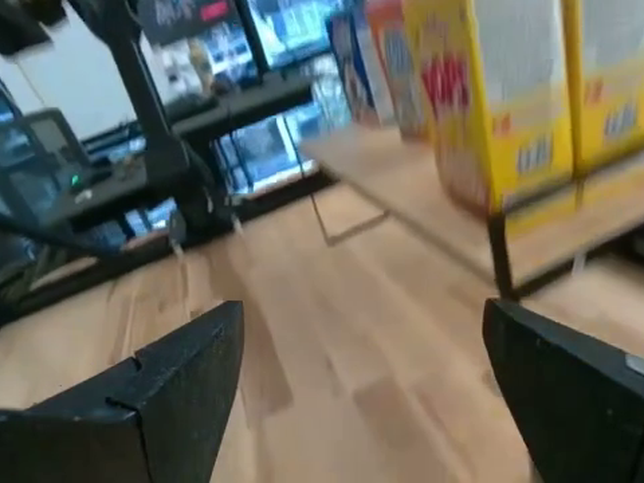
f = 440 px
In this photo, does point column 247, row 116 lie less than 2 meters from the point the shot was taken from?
Yes.
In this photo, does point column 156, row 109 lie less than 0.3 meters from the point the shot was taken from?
No.
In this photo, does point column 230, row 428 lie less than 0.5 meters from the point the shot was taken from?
Yes.
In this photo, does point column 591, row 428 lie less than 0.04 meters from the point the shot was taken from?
No.
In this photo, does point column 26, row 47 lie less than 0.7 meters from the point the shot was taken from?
Yes.
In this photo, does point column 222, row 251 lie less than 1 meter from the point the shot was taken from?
Yes.
